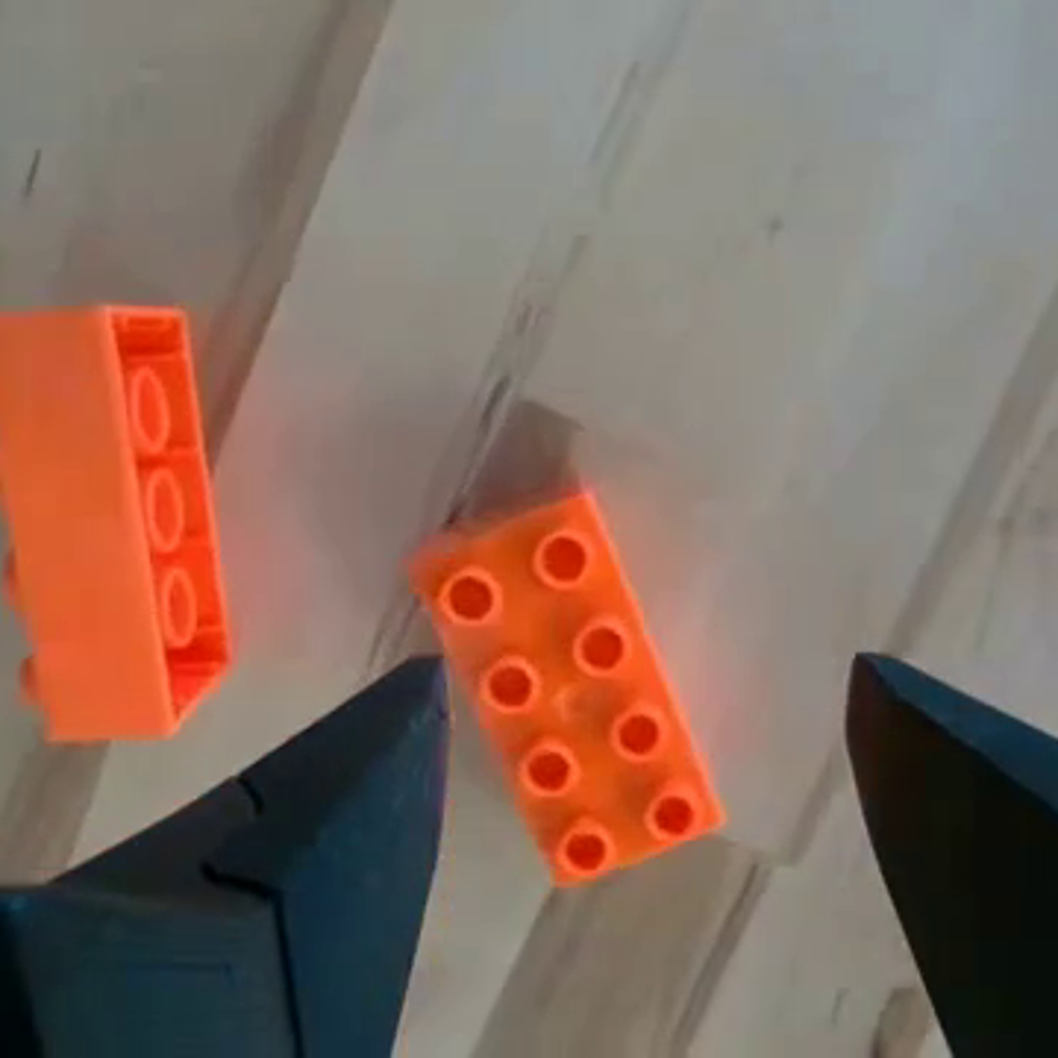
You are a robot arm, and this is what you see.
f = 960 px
Give the true size of the orange eight-stud block @ (521, 583) along its longest axis. (Unit: cm) Tell me briefly.
Answer: Around 6.3 centimetres, longest side.
Quick check: width of the orange eight-stud block @ (521, 583) in cm? Tell me briefly.
Answer: 3.0 centimetres wide.
